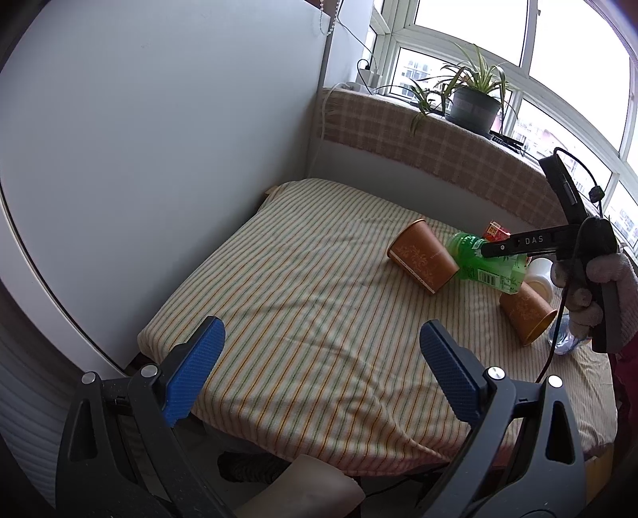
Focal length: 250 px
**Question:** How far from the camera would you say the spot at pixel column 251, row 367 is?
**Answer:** roughly 195mm

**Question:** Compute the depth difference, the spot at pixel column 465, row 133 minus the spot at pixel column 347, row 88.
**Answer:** roughly -148mm

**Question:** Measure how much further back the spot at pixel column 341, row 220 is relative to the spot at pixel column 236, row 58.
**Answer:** roughly 151mm

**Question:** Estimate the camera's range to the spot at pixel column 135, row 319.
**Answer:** roughly 264mm

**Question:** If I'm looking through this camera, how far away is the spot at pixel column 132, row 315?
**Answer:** roughly 257mm

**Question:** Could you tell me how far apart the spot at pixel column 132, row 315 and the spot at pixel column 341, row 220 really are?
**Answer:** roughly 351mm

